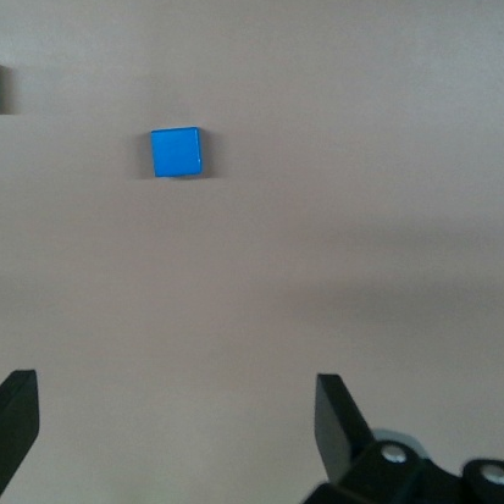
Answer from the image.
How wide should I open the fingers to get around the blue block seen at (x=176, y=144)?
around 5.1 centimeters
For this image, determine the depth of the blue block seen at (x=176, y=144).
around 50.3 centimeters
